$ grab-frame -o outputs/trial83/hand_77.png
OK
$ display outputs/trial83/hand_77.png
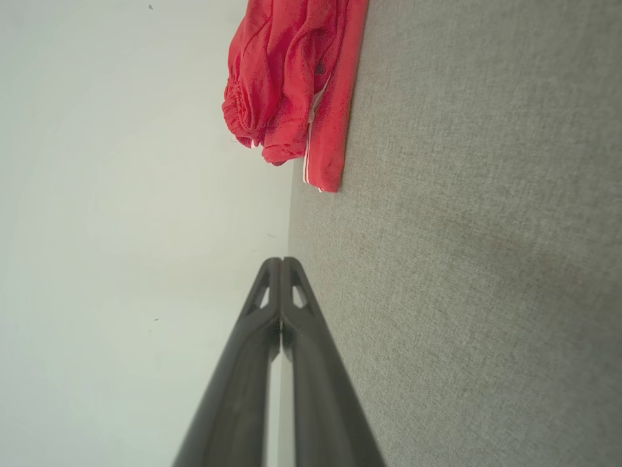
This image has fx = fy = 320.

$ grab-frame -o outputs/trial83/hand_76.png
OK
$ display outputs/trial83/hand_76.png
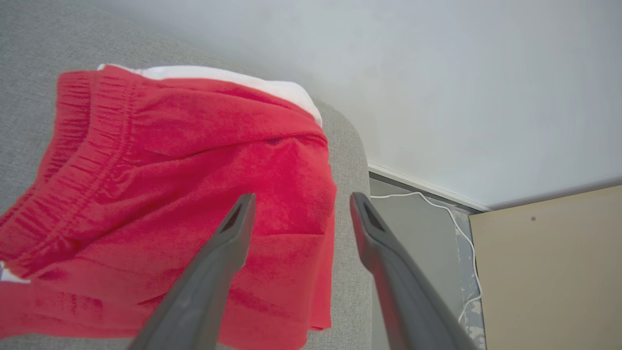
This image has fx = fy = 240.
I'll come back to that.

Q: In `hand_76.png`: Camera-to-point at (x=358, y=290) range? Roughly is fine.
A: About 0.20 metres.
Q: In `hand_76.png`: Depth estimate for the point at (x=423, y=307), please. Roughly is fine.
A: Estimated at 0.06 metres.
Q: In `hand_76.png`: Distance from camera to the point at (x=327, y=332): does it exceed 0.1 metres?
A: yes
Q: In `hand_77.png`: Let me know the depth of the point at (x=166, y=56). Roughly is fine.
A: Roughly 0.50 metres.
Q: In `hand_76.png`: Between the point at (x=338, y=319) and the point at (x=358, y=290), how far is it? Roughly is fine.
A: Straight line: 0.03 metres.
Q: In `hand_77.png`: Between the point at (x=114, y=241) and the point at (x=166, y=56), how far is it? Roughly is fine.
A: 0.31 metres or so.
